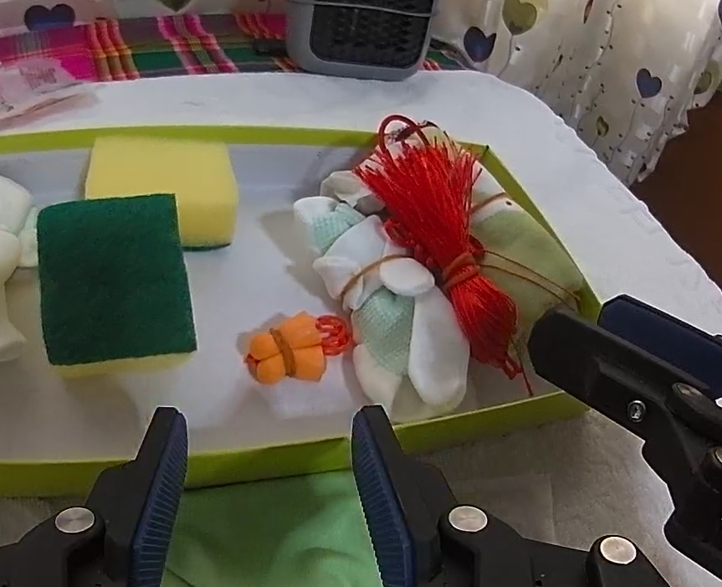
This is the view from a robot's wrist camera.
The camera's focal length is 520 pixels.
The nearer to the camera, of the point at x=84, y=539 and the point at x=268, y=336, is the point at x=84, y=539.
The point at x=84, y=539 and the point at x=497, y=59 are 694 mm apart.
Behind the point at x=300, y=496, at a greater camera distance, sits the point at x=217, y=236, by 47 mm.
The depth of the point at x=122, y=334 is 140 mm.
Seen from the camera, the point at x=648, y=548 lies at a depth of 179 mm.
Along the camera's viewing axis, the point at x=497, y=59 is 621 mm out.
